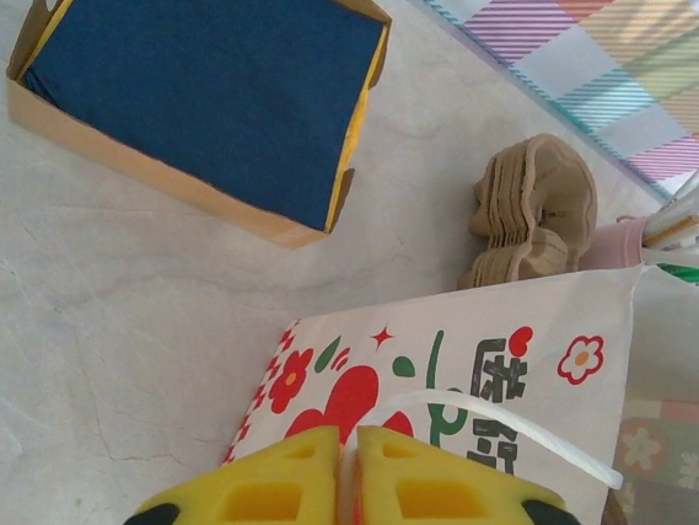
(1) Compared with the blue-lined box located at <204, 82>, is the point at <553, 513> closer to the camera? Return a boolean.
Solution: True
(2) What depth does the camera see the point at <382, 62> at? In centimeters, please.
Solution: 40.7cm.
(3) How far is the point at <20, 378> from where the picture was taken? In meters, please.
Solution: 0.272m.
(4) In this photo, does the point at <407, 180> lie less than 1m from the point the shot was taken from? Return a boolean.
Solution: True
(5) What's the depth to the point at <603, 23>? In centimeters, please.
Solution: 52.9cm.
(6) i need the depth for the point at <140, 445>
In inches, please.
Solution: 11.9in.
